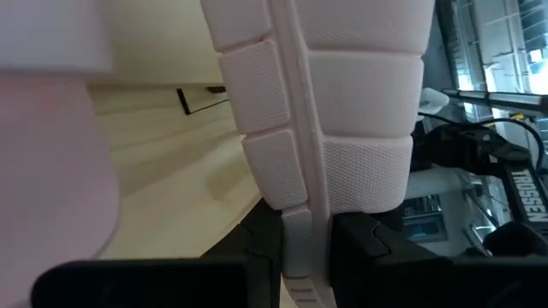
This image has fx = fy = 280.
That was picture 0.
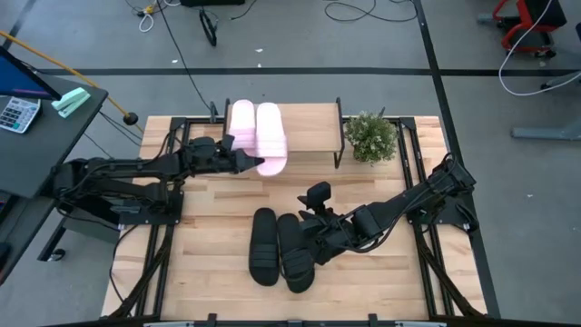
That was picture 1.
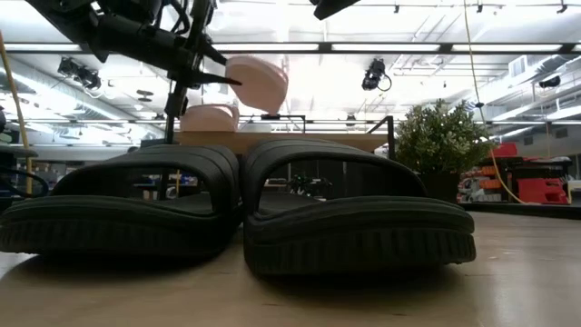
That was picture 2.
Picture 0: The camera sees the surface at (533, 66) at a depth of 328.3 centimeters.
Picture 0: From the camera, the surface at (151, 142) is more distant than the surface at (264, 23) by 27.3 centimeters.
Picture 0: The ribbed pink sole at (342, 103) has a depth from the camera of 8.1 centimeters.
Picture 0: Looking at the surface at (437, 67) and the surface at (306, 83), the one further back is the surface at (437, 67).
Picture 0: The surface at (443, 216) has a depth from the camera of 458.8 centimeters.
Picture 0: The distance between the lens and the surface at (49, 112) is 24.4 centimeters.
